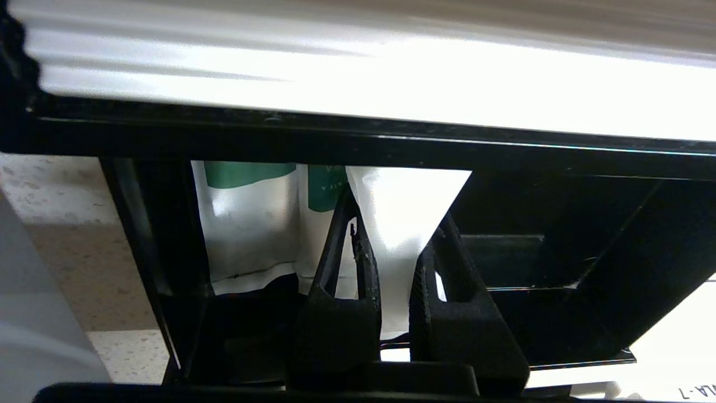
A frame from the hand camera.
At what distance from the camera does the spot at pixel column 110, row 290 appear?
178 mm
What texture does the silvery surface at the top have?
Long parallel ridges
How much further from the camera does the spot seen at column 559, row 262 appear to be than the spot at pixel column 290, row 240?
44 mm
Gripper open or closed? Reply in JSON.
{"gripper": "partly open"}
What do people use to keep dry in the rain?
An umbrella or raincoat
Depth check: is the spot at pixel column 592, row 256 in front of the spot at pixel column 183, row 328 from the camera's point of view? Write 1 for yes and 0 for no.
0
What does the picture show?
A black gripper has a white, tapered item between its fingers, in front of a black compartmented holder containing white and green packets.
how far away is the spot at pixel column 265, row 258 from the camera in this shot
155 mm
